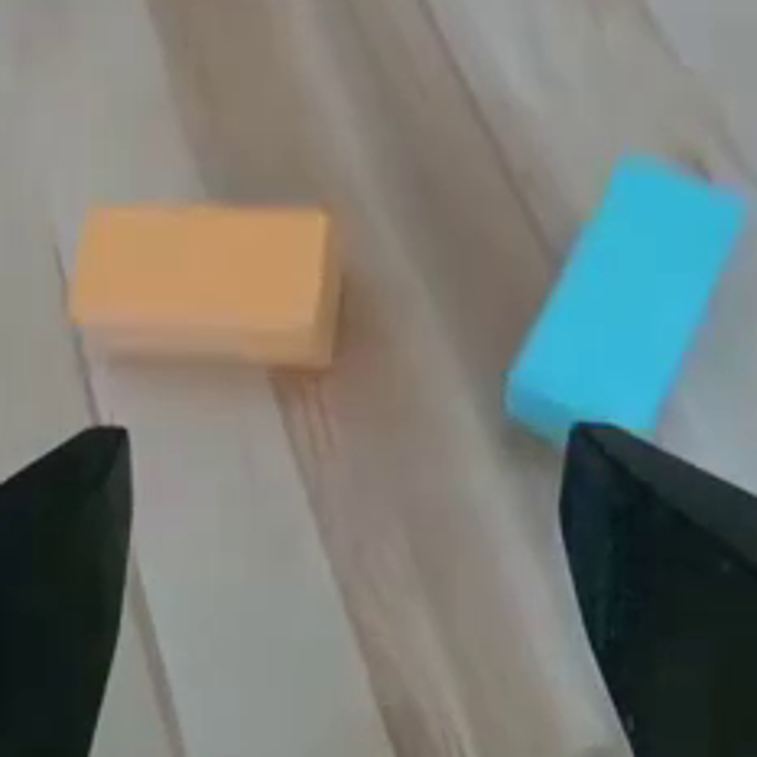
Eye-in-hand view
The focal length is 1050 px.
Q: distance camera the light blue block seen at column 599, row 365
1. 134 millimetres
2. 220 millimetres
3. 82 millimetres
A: 2.
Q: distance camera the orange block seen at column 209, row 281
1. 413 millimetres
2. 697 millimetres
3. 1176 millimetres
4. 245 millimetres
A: 4.
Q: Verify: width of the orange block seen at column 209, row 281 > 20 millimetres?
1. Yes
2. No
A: 1.
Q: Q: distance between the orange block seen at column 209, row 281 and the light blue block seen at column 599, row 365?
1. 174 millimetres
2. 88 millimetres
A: 2.
